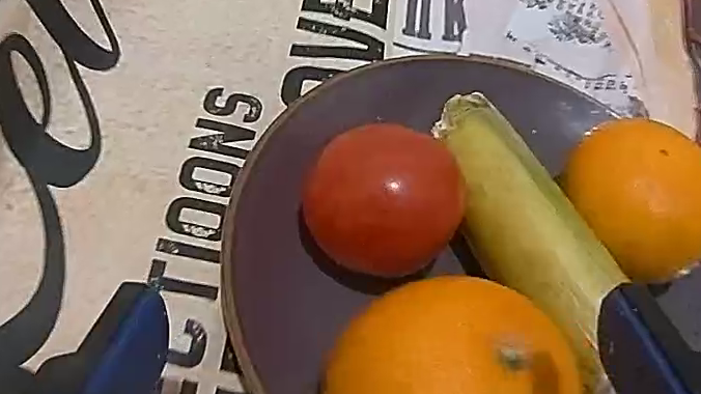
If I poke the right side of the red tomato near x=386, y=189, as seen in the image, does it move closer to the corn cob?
No

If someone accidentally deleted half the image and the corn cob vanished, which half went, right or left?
Right

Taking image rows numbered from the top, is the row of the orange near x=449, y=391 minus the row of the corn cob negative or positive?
Positive

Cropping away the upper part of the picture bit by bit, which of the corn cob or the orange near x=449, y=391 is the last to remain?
The orange

